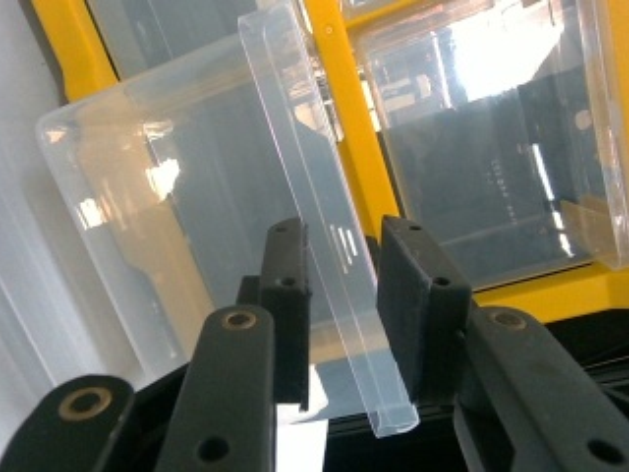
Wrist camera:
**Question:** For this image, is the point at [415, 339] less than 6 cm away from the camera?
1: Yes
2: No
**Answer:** 2

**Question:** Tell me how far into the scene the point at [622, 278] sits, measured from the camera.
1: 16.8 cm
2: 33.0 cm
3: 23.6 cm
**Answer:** 1

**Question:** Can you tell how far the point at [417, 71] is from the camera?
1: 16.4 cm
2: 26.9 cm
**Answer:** 1

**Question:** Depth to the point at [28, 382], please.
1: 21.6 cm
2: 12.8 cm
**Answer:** 2

